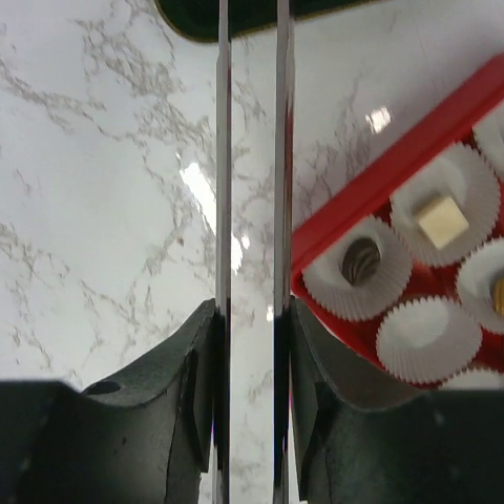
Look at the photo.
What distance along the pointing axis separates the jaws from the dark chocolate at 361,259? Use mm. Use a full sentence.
The fingertips would draw level with the dark chocolate at 361,259 after a forward move of 102 mm.
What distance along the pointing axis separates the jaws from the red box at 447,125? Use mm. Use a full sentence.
The fingertips would draw level with the red box at 447,125 after a forward move of 125 mm.
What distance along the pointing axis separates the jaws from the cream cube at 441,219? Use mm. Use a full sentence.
The fingertips would draw level with the cream cube at 441,219 after a forward move of 113 mm.
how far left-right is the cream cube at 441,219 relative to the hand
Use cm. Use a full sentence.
Laterally, the cream cube at 441,219 lies away from the gripper tips by 12.6 cm to the right.
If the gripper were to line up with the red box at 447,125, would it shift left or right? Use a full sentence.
To reach the red box at 447,125, the hand has to go right.
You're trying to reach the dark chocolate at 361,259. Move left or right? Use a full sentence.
With respect to the fingers, the dark chocolate at 361,259 is located on the right.
